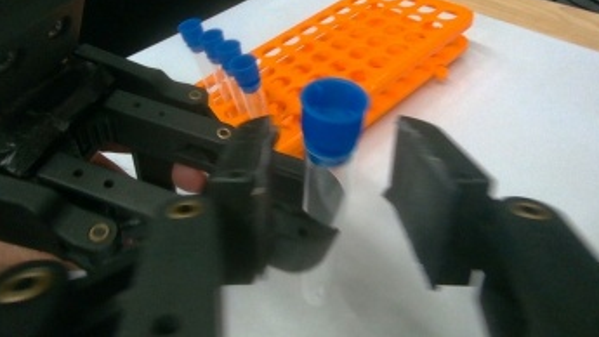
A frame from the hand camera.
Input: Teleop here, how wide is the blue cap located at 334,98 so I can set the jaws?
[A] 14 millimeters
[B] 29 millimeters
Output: A
